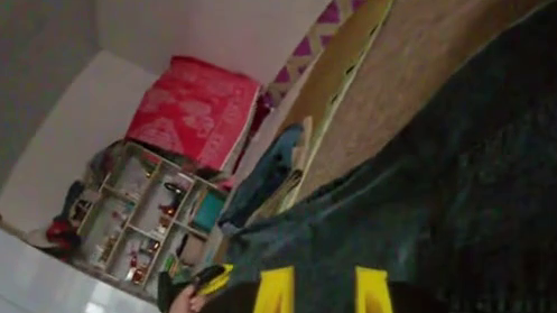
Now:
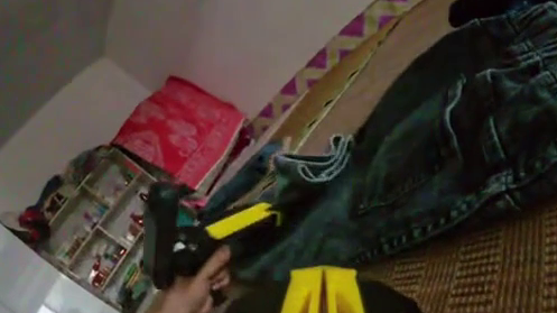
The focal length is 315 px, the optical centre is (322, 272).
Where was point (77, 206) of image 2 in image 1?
[103, 208]
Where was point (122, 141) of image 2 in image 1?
[136, 134]
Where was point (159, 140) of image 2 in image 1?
[174, 125]
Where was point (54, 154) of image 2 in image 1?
[70, 159]
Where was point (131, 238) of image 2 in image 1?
[163, 230]
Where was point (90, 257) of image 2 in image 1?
[125, 255]
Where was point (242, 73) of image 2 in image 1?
[249, 40]
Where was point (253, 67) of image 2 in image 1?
[260, 32]
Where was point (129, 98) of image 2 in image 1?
[135, 87]
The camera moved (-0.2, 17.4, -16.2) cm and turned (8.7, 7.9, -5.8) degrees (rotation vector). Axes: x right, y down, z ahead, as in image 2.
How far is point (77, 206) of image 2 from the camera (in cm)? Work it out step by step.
Match in image 1: (103, 208)
Lens distortion: too large to triangulate
Estimated depth ≈ 256.9 cm
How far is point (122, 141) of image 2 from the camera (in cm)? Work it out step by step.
Match in image 1: (136, 134)
Lens distortion: too large to triangulate
Estimated depth ≈ 254.3 cm
